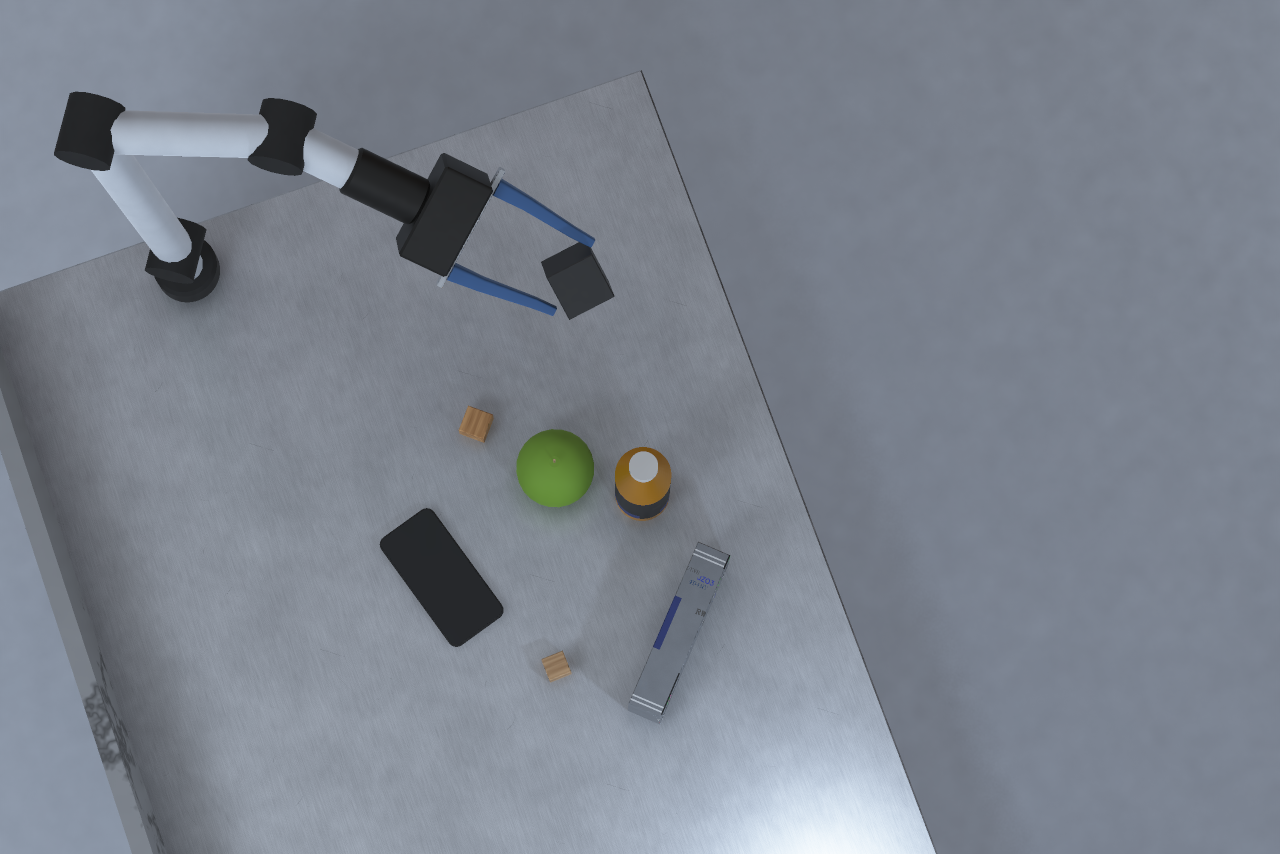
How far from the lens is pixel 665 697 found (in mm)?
3062

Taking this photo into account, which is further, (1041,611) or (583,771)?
(1041,611)

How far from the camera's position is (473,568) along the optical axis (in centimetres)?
315.9

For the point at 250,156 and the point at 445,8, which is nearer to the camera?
the point at 250,156

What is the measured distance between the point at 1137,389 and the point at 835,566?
0.485m

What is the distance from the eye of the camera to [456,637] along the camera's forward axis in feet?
10.318

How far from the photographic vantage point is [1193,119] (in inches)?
161.92

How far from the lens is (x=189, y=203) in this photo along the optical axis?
407.9cm

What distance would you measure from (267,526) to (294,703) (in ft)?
0.636

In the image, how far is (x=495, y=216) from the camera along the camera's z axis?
3.242m

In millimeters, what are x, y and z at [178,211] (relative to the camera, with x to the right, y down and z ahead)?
(-640, -299, 4077)

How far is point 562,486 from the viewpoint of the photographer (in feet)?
10.218

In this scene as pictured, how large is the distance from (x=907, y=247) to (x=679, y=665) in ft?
3.839

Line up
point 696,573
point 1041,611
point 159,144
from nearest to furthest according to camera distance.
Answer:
point 159,144 → point 696,573 → point 1041,611

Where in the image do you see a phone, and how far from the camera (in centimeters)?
(441, 577), 315.7 centimeters

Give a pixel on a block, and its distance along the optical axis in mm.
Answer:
[476, 424], 3174 mm

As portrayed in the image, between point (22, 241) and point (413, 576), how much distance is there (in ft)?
3.847

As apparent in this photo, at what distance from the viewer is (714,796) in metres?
3.123

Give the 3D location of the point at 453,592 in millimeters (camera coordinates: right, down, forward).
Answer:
(-200, 177, 3154)
